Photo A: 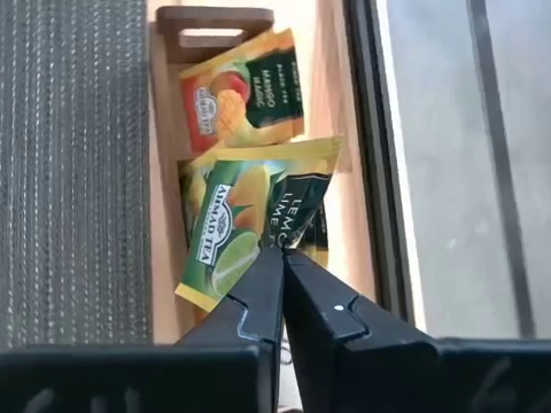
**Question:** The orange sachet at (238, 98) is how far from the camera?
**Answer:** 23.0 cm

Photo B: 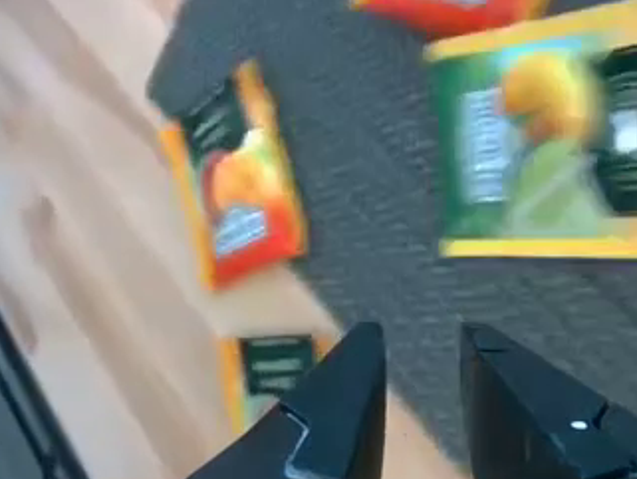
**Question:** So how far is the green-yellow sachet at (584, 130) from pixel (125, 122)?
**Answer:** 22.2 cm

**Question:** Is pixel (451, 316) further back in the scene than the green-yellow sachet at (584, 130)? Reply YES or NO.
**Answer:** YES

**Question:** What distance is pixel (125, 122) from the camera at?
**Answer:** 31.8 cm

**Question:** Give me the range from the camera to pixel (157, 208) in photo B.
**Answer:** 30.4 cm

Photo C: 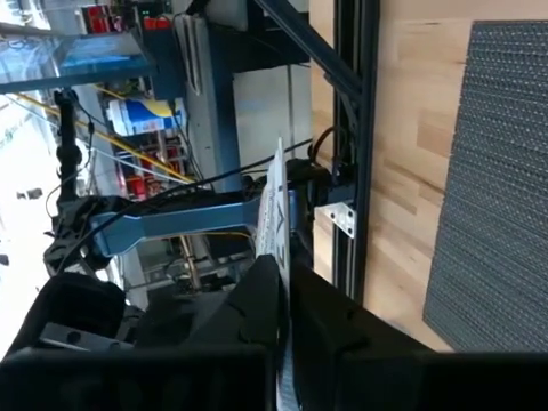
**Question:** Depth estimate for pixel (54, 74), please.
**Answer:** 62.2 cm

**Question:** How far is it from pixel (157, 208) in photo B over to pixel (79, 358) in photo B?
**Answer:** 11.1 cm

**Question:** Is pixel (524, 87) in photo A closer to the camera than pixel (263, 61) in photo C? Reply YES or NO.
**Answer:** NO

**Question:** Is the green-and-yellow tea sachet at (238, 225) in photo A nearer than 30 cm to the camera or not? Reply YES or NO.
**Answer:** YES

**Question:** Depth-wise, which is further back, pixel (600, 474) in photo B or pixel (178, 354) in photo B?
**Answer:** pixel (178, 354) in photo B

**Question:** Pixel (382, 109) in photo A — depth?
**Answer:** 30.0 cm

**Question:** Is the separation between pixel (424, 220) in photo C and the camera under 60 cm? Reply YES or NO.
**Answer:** YES

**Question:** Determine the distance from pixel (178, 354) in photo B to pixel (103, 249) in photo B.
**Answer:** 7.5 cm

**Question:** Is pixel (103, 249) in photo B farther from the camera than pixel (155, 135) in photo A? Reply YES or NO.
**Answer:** YES

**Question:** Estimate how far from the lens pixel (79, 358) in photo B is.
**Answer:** 35.9 cm

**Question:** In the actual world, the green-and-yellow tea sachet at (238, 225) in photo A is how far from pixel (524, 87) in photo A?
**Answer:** 175.5 cm

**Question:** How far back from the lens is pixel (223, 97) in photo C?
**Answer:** 76.0 cm

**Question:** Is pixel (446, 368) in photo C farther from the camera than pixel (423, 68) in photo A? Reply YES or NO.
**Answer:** NO

